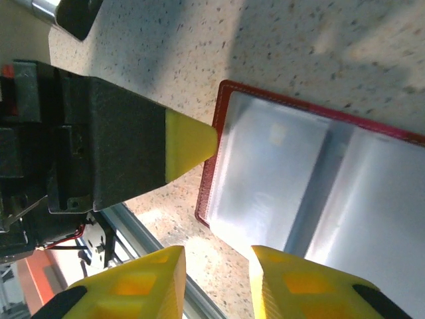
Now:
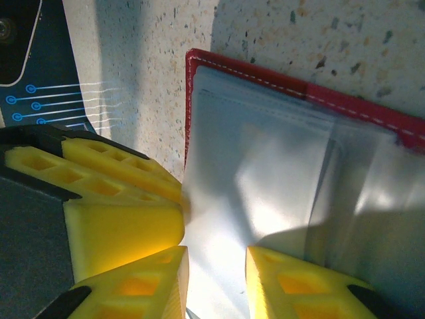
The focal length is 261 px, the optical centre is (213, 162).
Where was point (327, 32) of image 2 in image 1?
[354, 90]
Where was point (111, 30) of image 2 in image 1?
[123, 34]
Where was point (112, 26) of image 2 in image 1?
[126, 31]
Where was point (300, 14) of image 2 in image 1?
[338, 76]
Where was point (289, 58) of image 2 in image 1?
[326, 98]
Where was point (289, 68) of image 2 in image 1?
[325, 104]
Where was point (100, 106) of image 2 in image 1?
hidden
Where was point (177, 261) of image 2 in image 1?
on the gripper
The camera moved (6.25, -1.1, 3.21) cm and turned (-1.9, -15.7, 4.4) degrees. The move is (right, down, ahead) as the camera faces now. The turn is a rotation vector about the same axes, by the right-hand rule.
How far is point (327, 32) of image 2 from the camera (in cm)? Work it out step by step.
Match in image 1: (354, 90)
Lens distortion: small
Corrected for the turn = (354, 90) rotated by (1.9, 15.7, -4.4) degrees = (460, 47)
Shift in x = 460 - 327 = 133 px
Pixels from centre = 460 - 213 = 247 px
Depth = (focal length * move right - pixels from centre * move ahead) / shift = (261 * 6.25 - 247 * 3.21) / 133 = (1631.25 - 792.87) / 133 = 838.38 / 133 = 6.3 cm
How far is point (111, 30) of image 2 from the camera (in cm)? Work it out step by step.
Match in image 1: (123, 34)
Lens distortion: small
Corrected for the turn = (123, 34) rotated by (1.9, 15.7, -4.4) degrees = (188, 35)
Shift in x = 188 - 111 = 77 px
Pixels from centre = 188 - 213 = -25 px
Depth = (focal length * move right - pixels from centre * move ahead) / shift = (261 * 6.25 - (-25) * 3.21) / 77 = (1631.25 - (-80.25)) / 77 = 1711.5 / 77 = 22.2 cm
